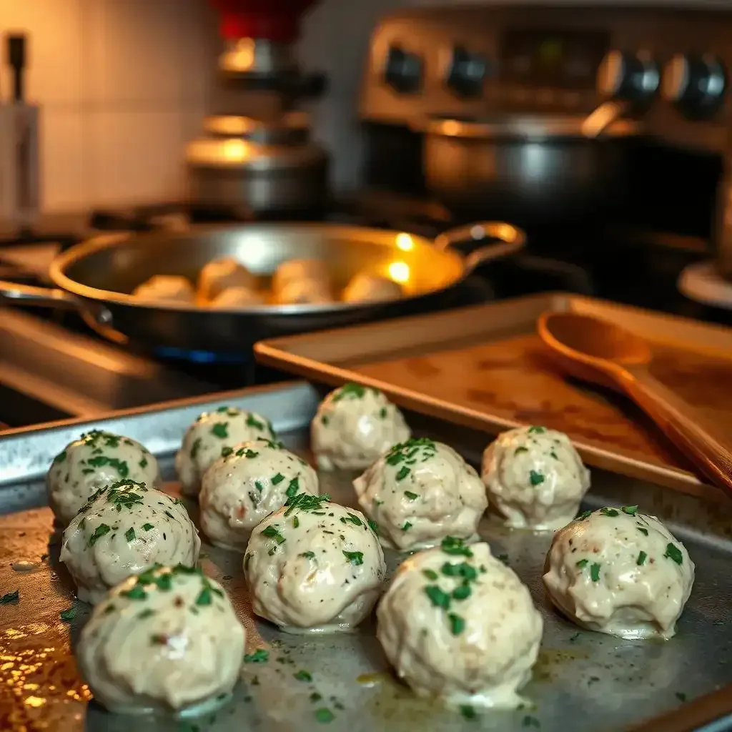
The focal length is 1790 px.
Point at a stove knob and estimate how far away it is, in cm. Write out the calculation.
Pixel: (695, 84)
Endpoints: (665, 68), (723, 98)
Apparent size = √((723 − 665)² + (98 − 68)²) = 65 px
True size ≈ 5.4 cm
Distance = focal length × true size / apparent size = 1790 × 5.4 / 65 = 148.7 cm
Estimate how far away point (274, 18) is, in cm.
168.6
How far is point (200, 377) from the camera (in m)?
1.291
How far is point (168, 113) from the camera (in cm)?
181.9
